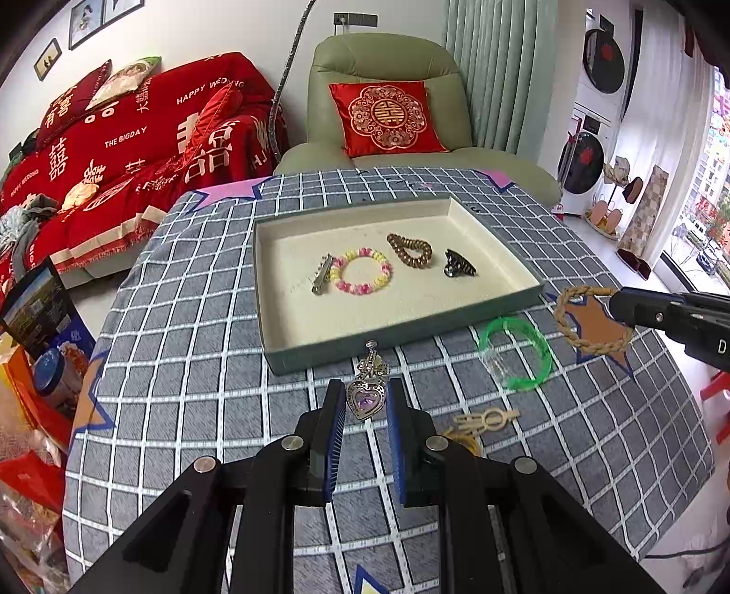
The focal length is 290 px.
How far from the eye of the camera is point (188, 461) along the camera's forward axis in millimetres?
164

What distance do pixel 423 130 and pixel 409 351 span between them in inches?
41.57

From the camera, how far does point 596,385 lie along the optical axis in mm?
215

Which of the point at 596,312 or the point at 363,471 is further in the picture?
the point at 596,312

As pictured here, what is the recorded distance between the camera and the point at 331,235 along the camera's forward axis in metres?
0.37

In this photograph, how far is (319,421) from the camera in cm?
8.1

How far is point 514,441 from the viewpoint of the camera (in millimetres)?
185

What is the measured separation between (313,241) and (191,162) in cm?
75.5

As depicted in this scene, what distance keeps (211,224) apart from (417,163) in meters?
0.76

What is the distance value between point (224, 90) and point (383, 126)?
0.63 metres

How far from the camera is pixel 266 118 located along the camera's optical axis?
3.461 ft

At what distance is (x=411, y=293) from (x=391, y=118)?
3.170 feet

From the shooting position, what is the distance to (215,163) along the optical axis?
2.541 ft

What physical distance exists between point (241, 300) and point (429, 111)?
3.822ft

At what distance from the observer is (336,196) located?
463mm

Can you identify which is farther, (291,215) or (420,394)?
(291,215)

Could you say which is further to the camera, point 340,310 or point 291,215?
point 291,215

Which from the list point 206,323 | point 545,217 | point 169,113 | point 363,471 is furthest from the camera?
point 169,113

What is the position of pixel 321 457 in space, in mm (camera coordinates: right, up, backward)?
(-11, -41, -65)

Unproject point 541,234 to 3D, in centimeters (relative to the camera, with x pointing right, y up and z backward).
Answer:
(30.4, 11.2, -42.5)

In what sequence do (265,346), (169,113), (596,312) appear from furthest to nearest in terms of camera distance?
(169,113)
(596,312)
(265,346)

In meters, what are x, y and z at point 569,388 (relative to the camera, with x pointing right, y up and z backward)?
(0.196, -0.084, -0.216)

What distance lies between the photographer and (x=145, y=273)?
31.5 cm
